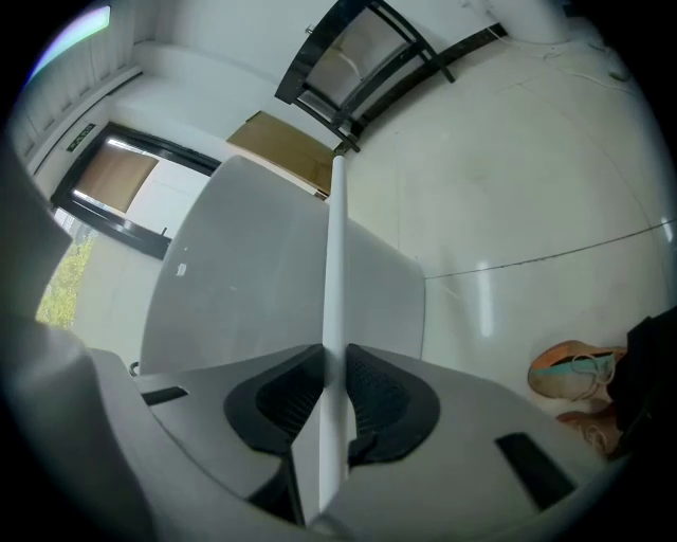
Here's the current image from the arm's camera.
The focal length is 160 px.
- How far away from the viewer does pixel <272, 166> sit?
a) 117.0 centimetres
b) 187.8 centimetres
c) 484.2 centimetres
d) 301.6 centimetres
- a
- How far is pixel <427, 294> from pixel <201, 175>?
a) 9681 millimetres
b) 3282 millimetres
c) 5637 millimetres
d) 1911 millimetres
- d
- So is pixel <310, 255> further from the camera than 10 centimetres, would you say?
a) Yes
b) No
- a
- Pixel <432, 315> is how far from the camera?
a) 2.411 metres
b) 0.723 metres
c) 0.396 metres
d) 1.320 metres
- c
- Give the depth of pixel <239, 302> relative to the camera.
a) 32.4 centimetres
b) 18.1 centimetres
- b
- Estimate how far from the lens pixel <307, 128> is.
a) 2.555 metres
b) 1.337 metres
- b
